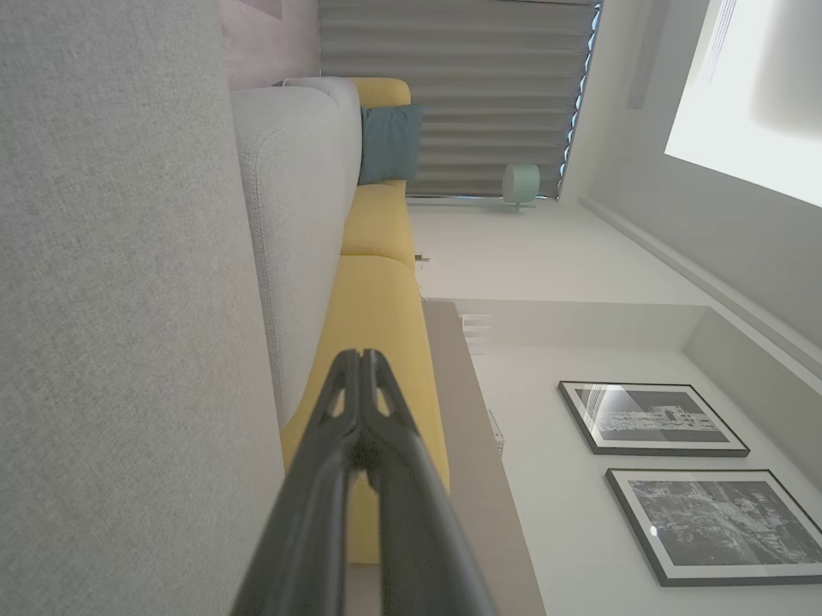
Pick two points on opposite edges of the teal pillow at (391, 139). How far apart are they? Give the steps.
True size ≈ 42.9 cm
Opposite edges: (389, 178), (393, 107)
Size in pixels = √((393 - 389)² + (178 - 107)²) = 71 px
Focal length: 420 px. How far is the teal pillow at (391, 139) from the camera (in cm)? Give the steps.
Depth = focal length × true size / size in pixels = 420 × 42.9 / 71 = 253.8 cm
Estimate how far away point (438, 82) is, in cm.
330.9
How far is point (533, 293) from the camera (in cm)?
217.4
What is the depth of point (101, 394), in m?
0.188
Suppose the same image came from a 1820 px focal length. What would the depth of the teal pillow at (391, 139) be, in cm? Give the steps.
Depth = focal length × true size / size in pixels = 1820 × 42.9 / 71 = 1099.7 cm
